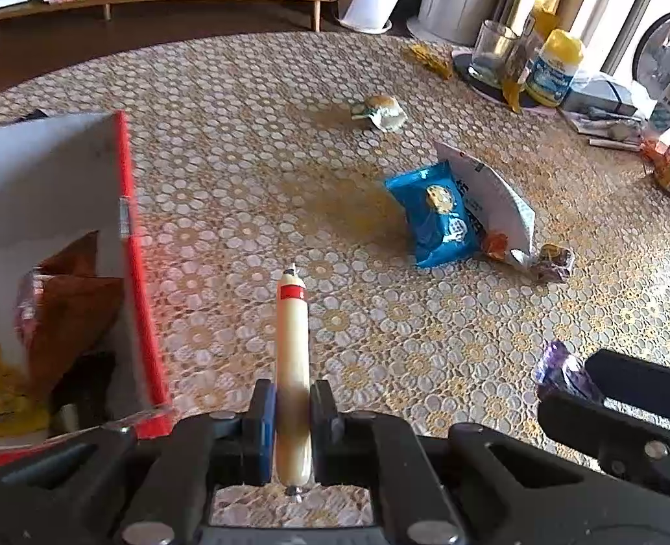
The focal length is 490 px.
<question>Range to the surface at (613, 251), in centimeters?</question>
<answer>47.6 cm.</answer>
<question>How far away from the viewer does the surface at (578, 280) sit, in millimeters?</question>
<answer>435 mm.</answer>
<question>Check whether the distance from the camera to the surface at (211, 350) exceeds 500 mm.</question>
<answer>No.</answer>
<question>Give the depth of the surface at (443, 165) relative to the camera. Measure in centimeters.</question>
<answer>42.2 cm.</answer>
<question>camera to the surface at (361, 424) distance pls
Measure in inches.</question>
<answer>3.8 in.</answer>
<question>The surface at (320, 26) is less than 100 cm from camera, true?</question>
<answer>No.</answer>
